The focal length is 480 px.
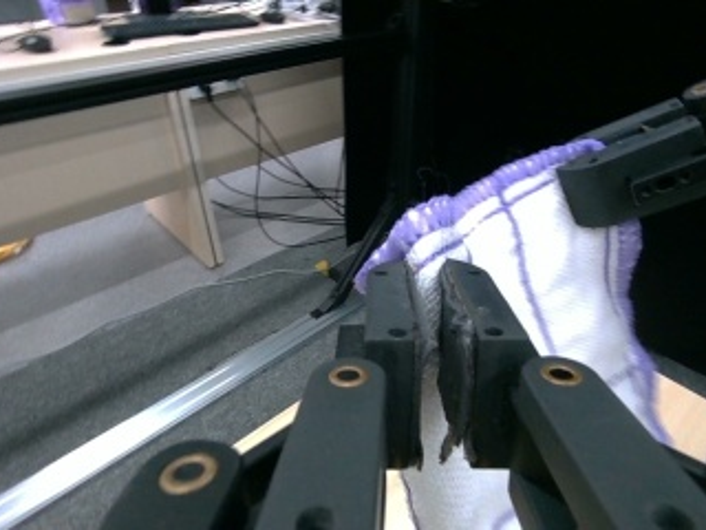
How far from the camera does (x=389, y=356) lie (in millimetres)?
74

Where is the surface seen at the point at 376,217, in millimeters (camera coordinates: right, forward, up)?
(75, 1494, 148)

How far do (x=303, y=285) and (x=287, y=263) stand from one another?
138mm

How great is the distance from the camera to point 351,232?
5.132 feet

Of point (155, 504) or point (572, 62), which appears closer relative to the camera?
point (155, 504)

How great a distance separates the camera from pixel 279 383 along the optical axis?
1286 mm

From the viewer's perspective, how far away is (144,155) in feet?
4.606

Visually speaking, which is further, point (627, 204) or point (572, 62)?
point (572, 62)

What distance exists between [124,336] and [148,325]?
2.76 inches

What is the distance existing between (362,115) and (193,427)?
3.022 ft

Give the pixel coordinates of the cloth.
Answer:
(568,274)

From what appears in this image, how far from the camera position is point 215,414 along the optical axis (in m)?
1.216

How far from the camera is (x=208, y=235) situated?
5.314 feet

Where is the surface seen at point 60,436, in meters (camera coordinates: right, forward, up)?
(-0.686, 1.171, -0.403)

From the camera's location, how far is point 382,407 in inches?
2.44

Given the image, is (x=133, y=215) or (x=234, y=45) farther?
(x=133, y=215)

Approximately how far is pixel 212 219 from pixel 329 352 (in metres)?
0.609

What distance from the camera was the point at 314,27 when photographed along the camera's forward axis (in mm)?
1256
